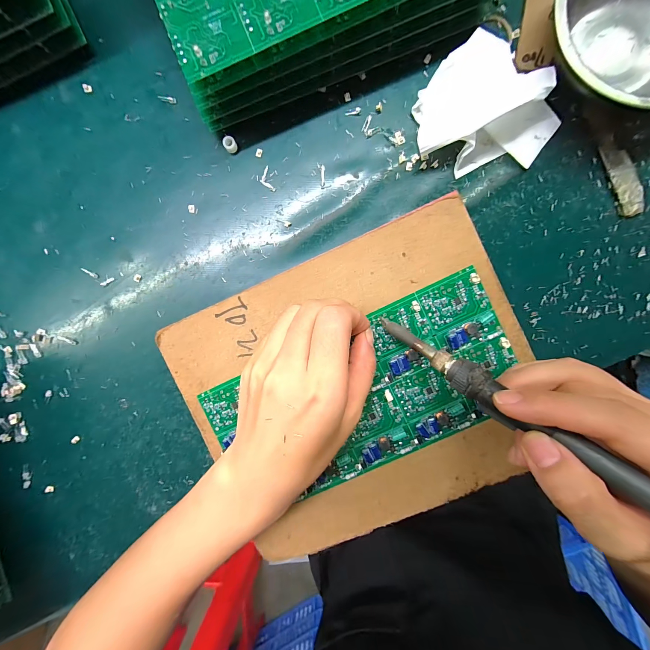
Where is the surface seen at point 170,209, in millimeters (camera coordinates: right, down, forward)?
(-128, -96, 232)

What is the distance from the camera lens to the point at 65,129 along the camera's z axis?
9.11 inches

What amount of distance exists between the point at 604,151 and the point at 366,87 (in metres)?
0.19

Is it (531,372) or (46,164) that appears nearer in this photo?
(531,372)

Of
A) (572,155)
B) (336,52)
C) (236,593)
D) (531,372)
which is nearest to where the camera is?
(531,372)

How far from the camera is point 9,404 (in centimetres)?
24.8

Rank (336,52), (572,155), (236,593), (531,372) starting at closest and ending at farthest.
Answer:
(531,372)
(336,52)
(572,155)
(236,593)

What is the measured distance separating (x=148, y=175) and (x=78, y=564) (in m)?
0.35

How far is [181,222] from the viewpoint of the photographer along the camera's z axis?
232mm

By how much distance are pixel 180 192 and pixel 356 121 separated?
0.15 metres

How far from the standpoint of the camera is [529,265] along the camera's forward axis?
22.4cm

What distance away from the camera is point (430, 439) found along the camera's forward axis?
8.01 inches

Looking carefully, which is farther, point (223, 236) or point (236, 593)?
point (236, 593)

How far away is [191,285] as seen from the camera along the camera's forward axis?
0.771 ft

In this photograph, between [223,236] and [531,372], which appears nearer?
[531,372]

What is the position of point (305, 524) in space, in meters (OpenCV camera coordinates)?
(-0.015, 0.162, 0.226)

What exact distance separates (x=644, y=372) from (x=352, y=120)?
732 millimetres

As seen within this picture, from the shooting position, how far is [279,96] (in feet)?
0.71

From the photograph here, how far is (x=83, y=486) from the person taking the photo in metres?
0.25

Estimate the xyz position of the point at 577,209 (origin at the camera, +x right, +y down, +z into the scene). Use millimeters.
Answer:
(199, -91, 220)

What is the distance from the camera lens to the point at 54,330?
9.59 inches

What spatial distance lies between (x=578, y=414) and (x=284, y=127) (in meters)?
0.27

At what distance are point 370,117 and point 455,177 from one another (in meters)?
0.08
